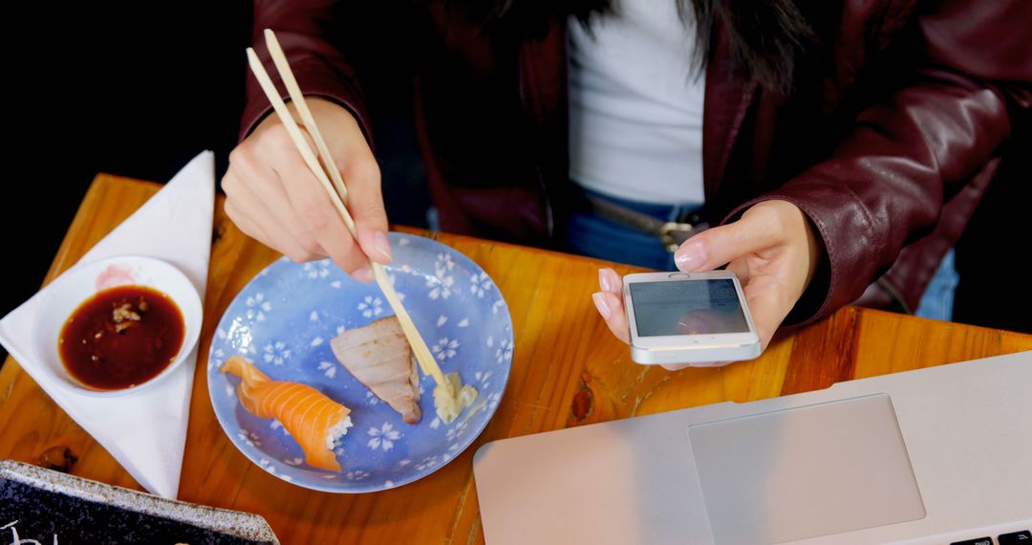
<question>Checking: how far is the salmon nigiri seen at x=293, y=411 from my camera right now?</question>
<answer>It's roughly 554 millimetres from the lens.</answer>
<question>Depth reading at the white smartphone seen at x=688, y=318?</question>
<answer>It's roughly 506 millimetres from the lens.</answer>
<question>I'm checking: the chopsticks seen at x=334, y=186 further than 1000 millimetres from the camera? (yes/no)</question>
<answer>No</answer>
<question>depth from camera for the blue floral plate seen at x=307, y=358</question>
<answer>The depth is 599 millimetres.</answer>
